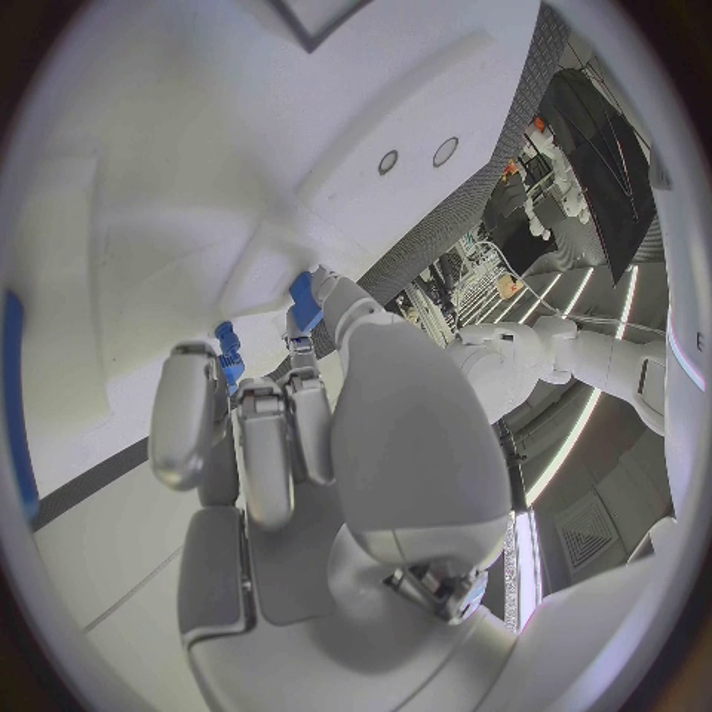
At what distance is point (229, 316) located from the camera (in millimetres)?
121

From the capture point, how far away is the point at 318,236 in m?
0.115

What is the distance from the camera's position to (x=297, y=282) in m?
0.137

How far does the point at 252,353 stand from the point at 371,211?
170mm

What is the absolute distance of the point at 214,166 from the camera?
0.146ft

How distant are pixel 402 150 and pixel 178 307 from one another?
0.133 meters

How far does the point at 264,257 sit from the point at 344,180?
5.3 cm

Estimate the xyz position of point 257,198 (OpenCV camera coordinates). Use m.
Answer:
(-0.038, -0.051, 0.067)

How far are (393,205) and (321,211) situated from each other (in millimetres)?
68

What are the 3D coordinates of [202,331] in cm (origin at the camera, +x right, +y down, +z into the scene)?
(-9.6, -1.3, 11.0)

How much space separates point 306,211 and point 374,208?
5.3 cm

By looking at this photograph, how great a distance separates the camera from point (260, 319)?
158 mm

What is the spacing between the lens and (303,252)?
11.9 centimetres

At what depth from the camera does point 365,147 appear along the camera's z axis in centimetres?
7.2

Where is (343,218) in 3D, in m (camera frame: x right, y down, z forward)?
(-0.004, -0.067, 0.112)

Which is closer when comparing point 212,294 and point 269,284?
point 212,294

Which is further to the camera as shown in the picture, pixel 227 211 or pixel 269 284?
pixel 269 284

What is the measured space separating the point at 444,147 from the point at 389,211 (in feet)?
0.183

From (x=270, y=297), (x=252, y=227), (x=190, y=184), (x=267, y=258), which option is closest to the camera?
(x=190, y=184)

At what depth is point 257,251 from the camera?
9.2 centimetres

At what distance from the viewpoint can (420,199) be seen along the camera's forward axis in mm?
148

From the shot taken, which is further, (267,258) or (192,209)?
(267,258)

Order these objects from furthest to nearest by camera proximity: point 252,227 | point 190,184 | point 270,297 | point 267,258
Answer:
point 270,297 > point 267,258 > point 252,227 > point 190,184
